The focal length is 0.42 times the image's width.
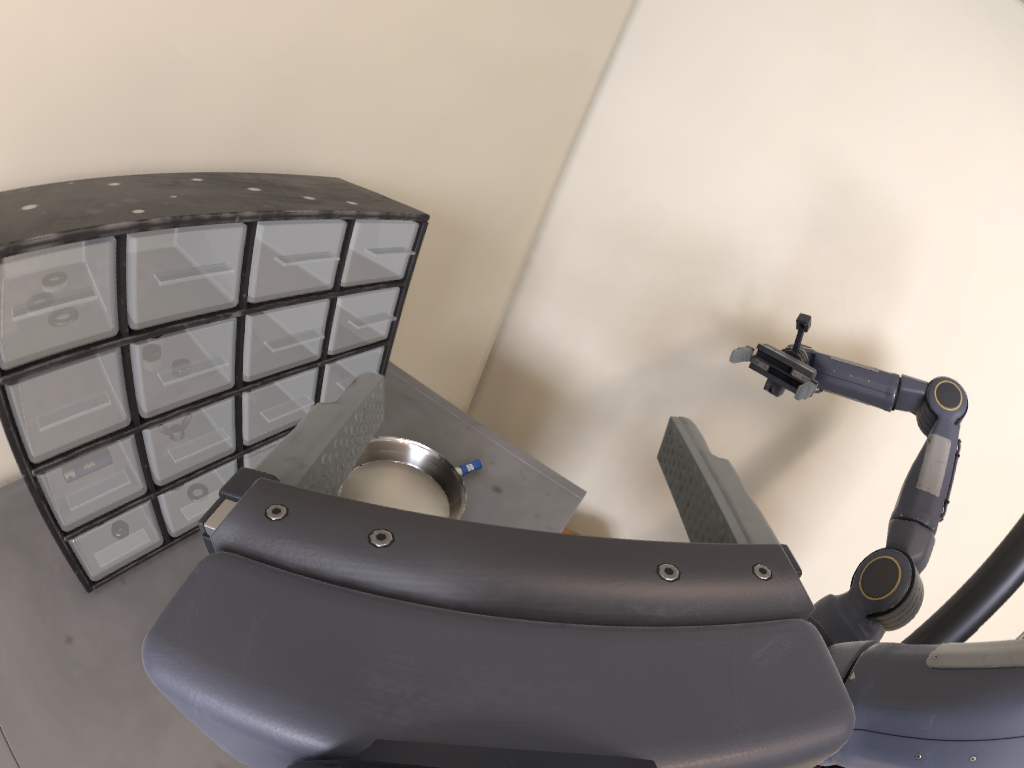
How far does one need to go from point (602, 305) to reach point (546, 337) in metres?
0.188

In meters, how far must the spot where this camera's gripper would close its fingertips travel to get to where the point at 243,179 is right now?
0.357

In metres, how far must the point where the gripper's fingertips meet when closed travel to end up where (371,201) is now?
0.320

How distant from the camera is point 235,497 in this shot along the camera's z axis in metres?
0.081

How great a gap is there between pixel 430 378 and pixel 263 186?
751mm

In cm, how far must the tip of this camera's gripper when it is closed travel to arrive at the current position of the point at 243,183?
33.6

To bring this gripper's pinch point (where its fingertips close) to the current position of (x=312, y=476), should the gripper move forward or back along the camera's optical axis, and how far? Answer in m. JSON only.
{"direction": "back", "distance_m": 0.062}

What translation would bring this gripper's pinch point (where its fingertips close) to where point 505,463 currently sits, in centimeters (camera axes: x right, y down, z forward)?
(-1.5, 10.1, 44.6)

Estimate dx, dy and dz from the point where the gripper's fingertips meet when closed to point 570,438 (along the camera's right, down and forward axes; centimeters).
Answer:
(16.7, 14.7, 108.1)

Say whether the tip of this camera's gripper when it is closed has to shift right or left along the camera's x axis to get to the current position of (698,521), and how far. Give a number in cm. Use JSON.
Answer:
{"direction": "right", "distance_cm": 5.1}

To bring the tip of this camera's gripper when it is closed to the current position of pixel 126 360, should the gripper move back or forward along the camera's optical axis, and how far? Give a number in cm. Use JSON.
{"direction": "forward", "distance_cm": 3.6}

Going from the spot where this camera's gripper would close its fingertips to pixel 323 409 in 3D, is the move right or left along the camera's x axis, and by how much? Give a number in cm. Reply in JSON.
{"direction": "left", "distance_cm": 6.5}

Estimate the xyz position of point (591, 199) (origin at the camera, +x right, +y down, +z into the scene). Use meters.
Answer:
(0.204, -0.474, 1.020)

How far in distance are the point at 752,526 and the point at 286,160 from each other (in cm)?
53.7

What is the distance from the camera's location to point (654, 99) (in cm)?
86.3

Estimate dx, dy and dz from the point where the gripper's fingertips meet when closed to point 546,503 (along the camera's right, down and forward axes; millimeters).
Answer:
(42, 149, 403)

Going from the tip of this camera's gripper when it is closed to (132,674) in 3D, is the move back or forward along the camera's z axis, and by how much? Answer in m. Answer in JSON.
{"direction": "forward", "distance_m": 0.020}

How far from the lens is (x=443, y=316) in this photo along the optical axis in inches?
36.79

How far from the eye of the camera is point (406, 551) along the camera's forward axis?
66 mm

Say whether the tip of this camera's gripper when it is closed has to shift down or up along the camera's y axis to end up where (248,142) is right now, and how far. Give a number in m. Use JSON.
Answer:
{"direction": "up", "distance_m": 0.272}
